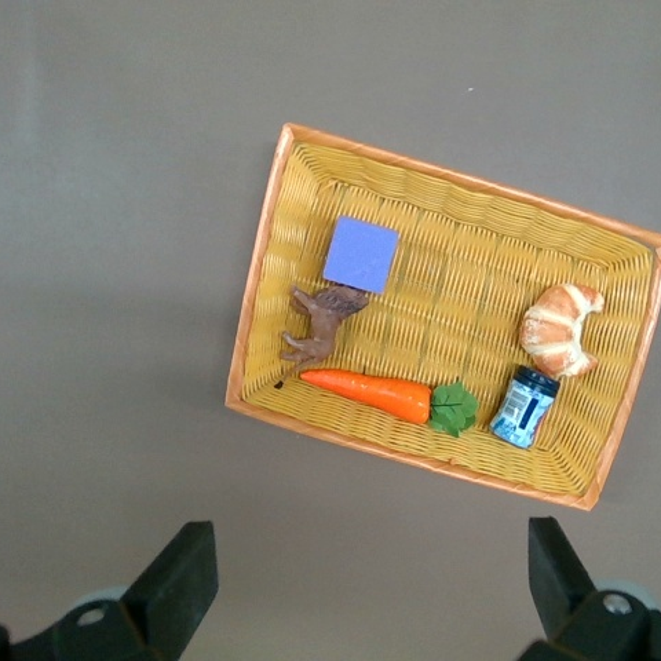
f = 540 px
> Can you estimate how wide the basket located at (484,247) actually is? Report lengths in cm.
39.4 cm
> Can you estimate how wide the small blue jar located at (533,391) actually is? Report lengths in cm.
4.0 cm
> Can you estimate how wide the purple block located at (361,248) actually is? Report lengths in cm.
6.0 cm
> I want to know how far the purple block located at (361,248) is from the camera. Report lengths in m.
0.510 m
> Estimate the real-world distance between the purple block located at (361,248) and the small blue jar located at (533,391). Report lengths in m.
0.226 m
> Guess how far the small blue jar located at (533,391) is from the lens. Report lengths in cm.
54.5 cm
